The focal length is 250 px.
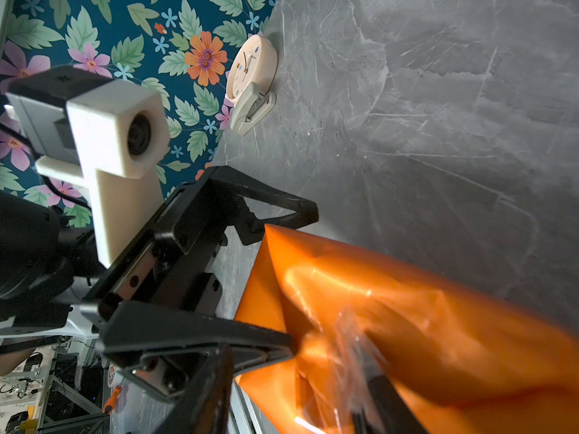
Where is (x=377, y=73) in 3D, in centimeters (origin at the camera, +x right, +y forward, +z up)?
(9.5, 27.4, 14.6)

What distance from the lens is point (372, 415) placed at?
6.3cm

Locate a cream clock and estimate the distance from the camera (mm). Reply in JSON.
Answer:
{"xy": [250, 70], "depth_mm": 445}

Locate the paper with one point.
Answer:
(456,324)

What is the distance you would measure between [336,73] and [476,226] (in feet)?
0.780

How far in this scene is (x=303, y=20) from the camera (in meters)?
0.404

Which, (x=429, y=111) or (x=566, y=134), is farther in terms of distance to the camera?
(x=429, y=111)

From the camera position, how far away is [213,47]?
1.944 feet

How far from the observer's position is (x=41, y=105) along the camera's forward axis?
0.098m

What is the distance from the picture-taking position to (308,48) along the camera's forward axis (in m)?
0.379

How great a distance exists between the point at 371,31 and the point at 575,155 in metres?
0.231

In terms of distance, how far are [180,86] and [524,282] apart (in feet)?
2.247

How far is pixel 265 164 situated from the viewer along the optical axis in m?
0.402

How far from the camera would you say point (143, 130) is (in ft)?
0.384

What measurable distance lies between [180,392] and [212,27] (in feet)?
2.227

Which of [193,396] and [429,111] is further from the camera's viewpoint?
[429,111]

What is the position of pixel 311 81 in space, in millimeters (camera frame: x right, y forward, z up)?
(31, 357, 181)

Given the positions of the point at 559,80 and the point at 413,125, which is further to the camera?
the point at 413,125

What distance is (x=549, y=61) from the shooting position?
0.171m
